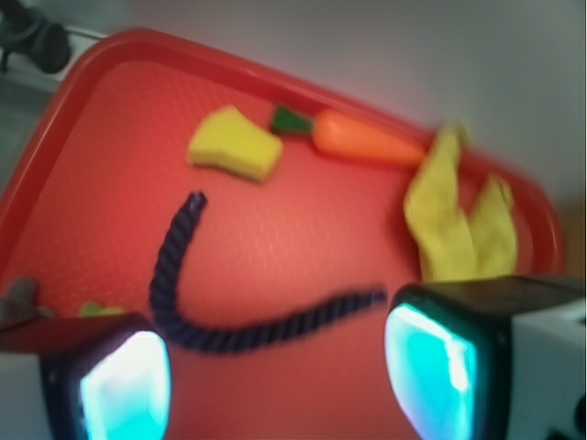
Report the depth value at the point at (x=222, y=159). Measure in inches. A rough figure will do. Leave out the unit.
9
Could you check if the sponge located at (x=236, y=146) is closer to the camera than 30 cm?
yes
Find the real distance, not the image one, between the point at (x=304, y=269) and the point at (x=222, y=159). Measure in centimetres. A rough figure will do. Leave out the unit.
10
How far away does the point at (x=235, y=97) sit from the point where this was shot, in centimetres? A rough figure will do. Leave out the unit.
25
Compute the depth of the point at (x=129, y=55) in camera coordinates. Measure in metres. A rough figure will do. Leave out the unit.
0.24
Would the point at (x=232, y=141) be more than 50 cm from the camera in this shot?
no
